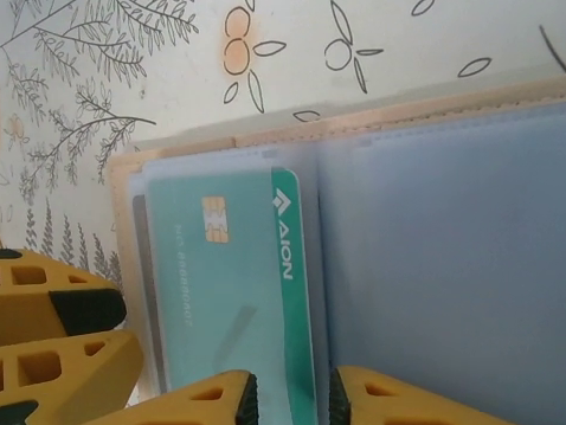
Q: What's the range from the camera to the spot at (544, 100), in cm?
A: The depth is 7.4cm.
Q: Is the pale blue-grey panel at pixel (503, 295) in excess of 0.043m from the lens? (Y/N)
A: Y
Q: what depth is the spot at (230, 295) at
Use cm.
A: 11.2cm or so.
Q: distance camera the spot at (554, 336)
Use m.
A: About 0.073m.
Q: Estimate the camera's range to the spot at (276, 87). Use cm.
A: Depth: 11.2cm.
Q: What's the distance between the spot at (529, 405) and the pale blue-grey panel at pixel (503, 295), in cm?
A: About 1.9cm.
